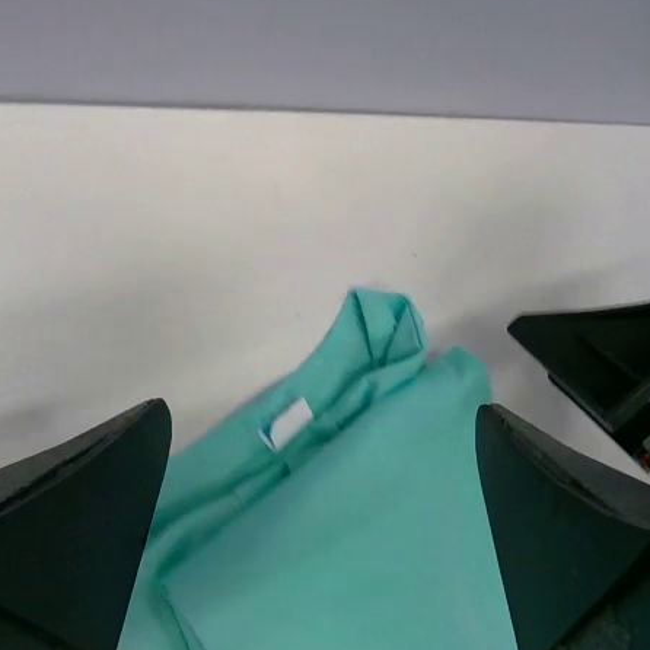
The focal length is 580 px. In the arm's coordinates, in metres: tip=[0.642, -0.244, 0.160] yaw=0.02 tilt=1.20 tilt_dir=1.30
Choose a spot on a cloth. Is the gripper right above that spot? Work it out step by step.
Cloth: pixel (328, 561)
Going straight down, the gripper lands at: (155, 434)
Error right in the picture: about 0.082 m
Error up in the picture: about -0.058 m
Picture right, in the arm's axes = (cos(yaw), sin(yaw)) = (cos(0.02), sin(0.02)) = (1.000, 0.020)
Picture up, in the arm's axes = (-sin(yaw), cos(yaw)) = (-0.020, 1.000)
Move = error right * picture right + error up * picture up = 0.082 * (1.000, 0.020) + (-0.058) * (-0.020, 1.000) = (0.083, -0.056) m
Goal = tip + move = (0.642, -0.244) + (0.083, -0.056) = (0.725, -0.300) m
Distance to move = sqrt(0.083^2 + (-0.056)^2) = 0.100 m
Lined up (within 0.02 m)? 0.100 >= 0.02, so no
